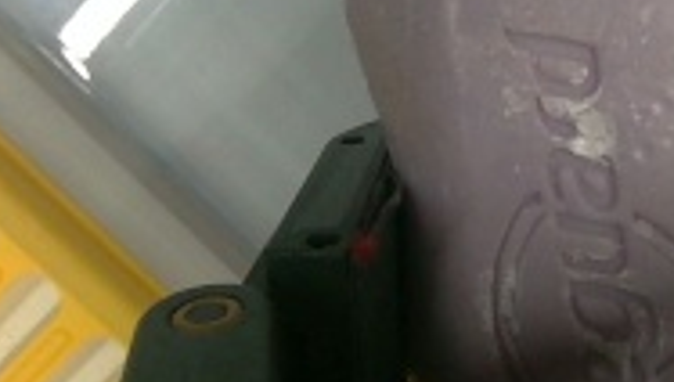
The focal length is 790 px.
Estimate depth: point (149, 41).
159 mm
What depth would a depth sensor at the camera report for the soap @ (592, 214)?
66 mm
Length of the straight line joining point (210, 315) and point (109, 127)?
99 mm
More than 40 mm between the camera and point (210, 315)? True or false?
true
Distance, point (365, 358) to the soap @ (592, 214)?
25 mm
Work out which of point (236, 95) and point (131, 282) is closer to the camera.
point (131, 282)
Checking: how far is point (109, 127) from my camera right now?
163 mm
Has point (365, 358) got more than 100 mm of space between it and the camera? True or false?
false
